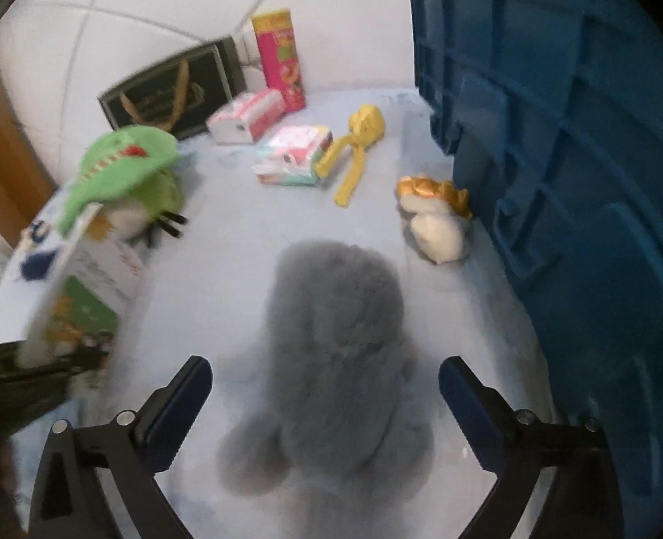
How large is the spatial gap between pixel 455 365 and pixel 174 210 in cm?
33.1

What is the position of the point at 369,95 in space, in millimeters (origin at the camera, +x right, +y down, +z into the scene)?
(79, -350, 474)

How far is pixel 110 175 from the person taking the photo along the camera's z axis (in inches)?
7.94

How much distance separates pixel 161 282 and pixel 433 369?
265 mm

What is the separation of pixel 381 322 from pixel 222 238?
182 millimetres

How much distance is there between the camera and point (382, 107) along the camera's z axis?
1.417 ft

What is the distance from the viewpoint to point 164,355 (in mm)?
203

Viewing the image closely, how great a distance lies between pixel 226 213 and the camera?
29.7 cm

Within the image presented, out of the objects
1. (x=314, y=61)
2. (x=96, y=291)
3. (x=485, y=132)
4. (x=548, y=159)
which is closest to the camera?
(x=548, y=159)

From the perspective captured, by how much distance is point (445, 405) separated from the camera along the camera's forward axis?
164mm

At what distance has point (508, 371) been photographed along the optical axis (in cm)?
17.0

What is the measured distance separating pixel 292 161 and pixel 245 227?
0.087 metres

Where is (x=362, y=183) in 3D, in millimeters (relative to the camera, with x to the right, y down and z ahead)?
(36, -97, 302)

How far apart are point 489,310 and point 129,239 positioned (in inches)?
14.28

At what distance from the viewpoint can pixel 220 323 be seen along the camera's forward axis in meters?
0.218

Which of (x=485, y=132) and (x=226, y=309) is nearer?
(x=485, y=132)

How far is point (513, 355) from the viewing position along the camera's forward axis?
0.579 feet

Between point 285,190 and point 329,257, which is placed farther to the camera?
point 285,190

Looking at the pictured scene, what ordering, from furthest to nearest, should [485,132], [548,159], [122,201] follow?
[122,201] → [485,132] → [548,159]

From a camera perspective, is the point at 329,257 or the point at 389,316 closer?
the point at 389,316

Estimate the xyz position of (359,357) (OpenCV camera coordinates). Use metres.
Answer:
(0.020, 0.063, 0.191)

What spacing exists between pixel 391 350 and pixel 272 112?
0.406 metres

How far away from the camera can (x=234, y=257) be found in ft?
0.844
